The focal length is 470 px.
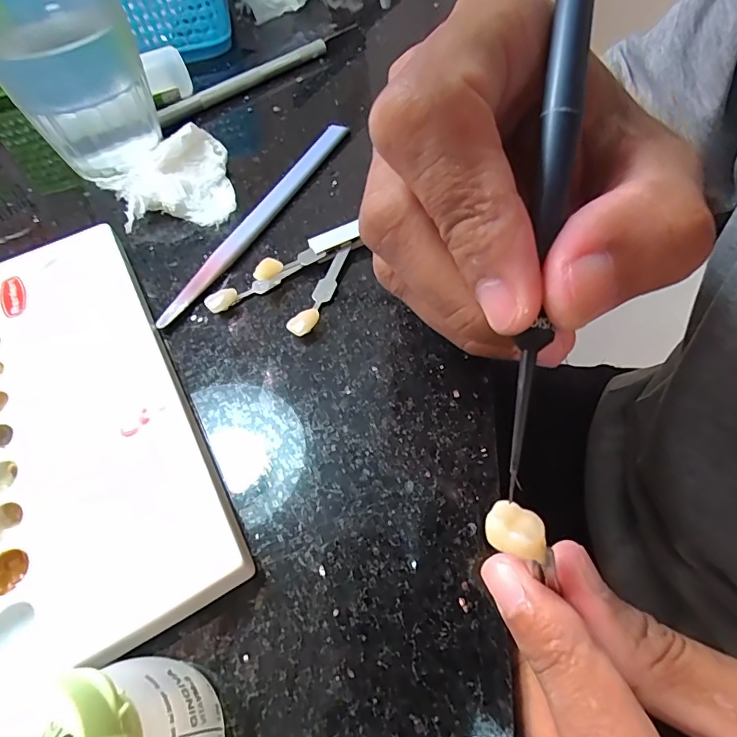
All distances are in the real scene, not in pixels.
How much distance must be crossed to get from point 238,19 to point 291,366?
1.048ft

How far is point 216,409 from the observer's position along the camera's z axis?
14.7 centimetres

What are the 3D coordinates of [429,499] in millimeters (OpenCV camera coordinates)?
(16, 35, 125)

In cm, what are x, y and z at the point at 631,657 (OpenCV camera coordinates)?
(5.5, 6.1, 9.8)

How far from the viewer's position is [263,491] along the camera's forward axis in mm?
131

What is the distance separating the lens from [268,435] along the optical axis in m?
0.140

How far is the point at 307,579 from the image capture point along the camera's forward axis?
11.6cm

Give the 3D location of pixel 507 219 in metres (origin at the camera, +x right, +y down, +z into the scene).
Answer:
(0.025, -0.027, 0.084)

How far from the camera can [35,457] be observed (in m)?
0.132

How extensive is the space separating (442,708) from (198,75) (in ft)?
1.166

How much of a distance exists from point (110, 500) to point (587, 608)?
0.388ft

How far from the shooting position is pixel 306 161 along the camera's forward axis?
21.8cm

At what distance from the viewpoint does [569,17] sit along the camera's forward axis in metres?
0.095

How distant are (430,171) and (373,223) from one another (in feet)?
0.064

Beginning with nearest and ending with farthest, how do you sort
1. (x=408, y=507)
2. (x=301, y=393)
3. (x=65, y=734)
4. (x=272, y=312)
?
(x=65, y=734) → (x=408, y=507) → (x=301, y=393) → (x=272, y=312)

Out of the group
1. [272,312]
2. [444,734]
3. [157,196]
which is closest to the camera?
[444,734]

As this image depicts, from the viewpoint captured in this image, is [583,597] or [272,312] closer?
[583,597]

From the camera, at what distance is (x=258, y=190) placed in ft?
0.703

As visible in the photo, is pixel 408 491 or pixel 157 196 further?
pixel 157 196

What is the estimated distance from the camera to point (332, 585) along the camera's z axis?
115 millimetres

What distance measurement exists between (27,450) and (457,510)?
0.121 meters

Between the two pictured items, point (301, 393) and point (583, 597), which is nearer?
point (583, 597)
